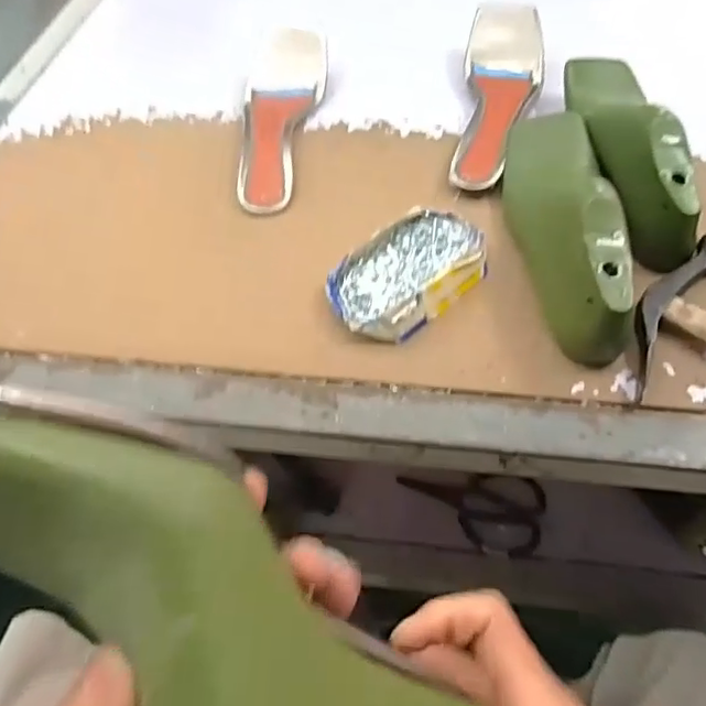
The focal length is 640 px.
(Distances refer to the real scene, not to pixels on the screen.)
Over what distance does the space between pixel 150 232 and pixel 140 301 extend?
7.3 centimetres

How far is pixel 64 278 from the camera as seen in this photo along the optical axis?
561 mm

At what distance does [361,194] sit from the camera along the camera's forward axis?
1.888 feet

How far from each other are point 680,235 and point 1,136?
25.94 inches

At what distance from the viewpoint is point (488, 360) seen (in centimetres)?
46.8

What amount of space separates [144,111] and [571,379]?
524 millimetres

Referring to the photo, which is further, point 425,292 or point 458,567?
point 458,567

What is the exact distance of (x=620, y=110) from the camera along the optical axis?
49.0cm

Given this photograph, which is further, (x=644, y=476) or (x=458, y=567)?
(x=458, y=567)

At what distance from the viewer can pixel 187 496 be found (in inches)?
8.06

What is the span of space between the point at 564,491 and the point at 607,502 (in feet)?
0.167

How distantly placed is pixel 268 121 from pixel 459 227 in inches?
9.15

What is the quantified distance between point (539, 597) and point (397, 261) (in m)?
0.468

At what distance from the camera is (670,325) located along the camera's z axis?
0.446m

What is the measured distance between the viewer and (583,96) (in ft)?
1.859

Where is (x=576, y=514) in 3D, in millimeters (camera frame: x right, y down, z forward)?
(271, 193, 784)

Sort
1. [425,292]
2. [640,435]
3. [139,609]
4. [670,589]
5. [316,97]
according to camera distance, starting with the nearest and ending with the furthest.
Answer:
[139,609] → [640,435] → [425,292] → [316,97] → [670,589]

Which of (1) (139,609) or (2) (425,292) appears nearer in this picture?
(1) (139,609)

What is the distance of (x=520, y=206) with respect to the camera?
519mm

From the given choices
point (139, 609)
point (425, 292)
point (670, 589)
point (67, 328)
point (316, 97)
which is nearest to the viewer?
point (139, 609)

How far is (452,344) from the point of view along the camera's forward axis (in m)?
0.481

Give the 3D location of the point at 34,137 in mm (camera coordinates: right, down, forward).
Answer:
(-327, -225, 672)

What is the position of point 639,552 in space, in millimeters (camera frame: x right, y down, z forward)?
(333, 229, 751)
